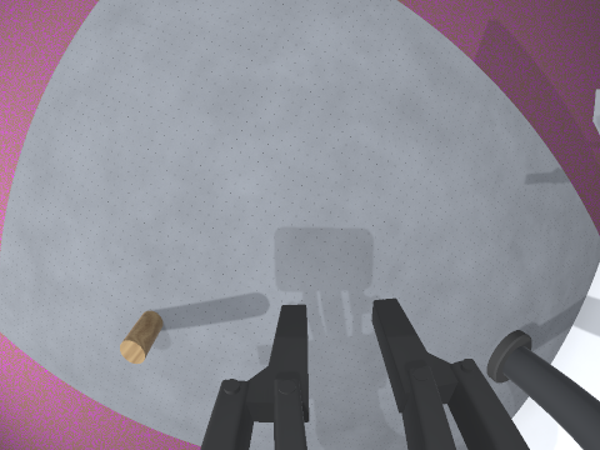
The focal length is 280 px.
Q: Depth-wise, how much farther is the spot at pixel [483, 281] than the spot at pixel [101, 239] in cm? No need to be exact. Format: JSON
A: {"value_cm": 7}
Q: For this image, determine the depth of the spot at pixel [164, 19]. In cm, please. No need to be exact. Format: JSON
A: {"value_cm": 20}
Q: nearer the camera? the spot at pixel [488, 258] or the spot at pixel [225, 145]
Format: JSON
A: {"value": "spot at pixel [225, 145]"}
Q: What's farther from the viewpoint: the cylinder @ [141, 338] or the spot at pixel [396, 74]? Format: JSON
A: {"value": "spot at pixel [396, 74]"}
Q: So how far away from us is the spot at pixel [138, 253] in this picture in cm? No need to be exact. Format: JSON
A: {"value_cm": 23}
